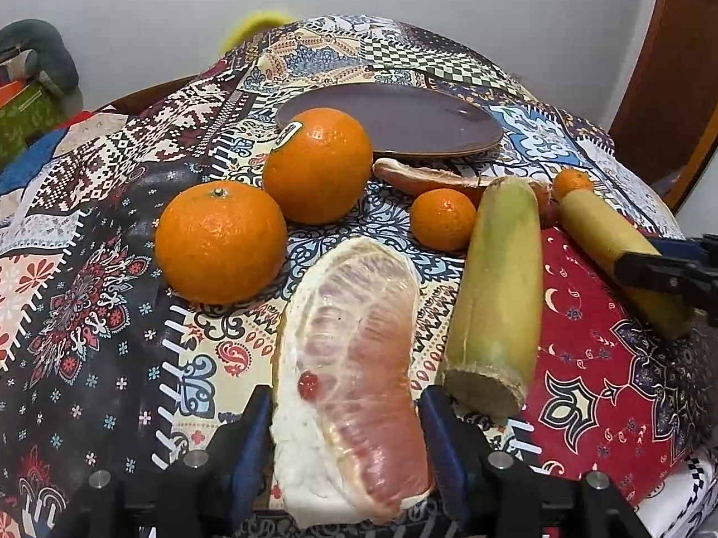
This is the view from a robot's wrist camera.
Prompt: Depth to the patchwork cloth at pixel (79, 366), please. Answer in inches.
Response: 4.9

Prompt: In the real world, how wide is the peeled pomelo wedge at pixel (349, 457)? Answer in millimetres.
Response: 46

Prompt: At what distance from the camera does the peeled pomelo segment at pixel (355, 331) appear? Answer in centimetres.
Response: 12.4

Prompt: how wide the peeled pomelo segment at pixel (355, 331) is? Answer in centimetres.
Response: 3.8

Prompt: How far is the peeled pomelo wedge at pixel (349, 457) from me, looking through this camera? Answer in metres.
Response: 0.097

